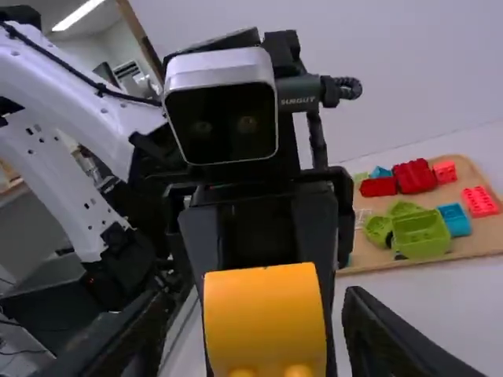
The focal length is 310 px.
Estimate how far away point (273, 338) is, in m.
0.08
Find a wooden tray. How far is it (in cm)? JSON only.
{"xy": [479, 238], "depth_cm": 41.2}
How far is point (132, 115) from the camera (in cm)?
26.9
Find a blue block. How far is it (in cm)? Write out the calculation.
Position in the image: (455, 219)
Opposite edges: (448, 204), (464, 235)
Size in pixels = √((464 − 448)² + (235 − 204)²) = 35 px
Physical size ≈ 5.2 cm
Distance = focal length × physical size ÷ size in pixels = 310 × 5.2 ÷ 35 = 46.1 cm
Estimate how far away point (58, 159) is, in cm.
36.2
